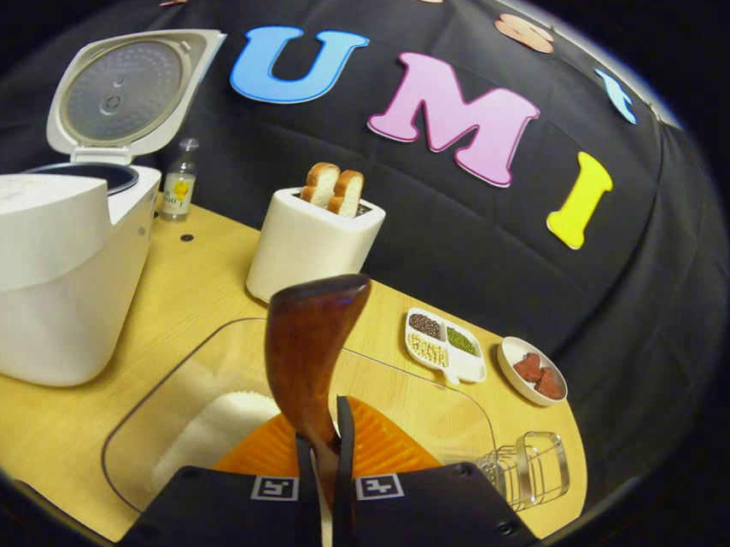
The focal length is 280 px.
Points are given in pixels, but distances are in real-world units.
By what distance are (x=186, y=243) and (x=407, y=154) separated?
50.0 cm

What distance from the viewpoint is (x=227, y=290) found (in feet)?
1.15

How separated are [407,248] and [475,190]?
230 millimetres

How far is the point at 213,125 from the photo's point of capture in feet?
1.65

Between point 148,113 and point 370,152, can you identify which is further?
point 370,152

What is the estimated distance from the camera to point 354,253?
1.045 feet

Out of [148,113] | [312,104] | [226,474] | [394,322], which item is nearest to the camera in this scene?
[226,474]

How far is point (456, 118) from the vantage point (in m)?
0.50

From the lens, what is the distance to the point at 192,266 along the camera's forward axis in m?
0.36

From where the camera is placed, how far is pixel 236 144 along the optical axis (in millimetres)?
544

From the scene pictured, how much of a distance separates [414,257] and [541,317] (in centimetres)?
45.6

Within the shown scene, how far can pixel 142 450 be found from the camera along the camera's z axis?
0.355ft

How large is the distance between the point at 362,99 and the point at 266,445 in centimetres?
67.1

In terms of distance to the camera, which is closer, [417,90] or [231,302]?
[231,302]

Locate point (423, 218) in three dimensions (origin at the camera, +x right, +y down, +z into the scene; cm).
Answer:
(13.6, -14.1, 60.8)

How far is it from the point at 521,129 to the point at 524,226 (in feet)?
0.91

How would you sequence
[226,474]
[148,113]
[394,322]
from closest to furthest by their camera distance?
[226,474] < [148,113] < [394,322]

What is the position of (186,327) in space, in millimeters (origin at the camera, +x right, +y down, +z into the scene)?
(-198, 68, 254)

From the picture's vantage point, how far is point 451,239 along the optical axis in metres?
0.62

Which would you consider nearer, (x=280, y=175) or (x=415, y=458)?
(x=415, y=458)

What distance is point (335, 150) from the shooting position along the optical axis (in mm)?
558

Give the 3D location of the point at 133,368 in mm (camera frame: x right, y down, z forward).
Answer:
(-213, 101, 172)

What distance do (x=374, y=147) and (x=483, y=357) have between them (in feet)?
1.76
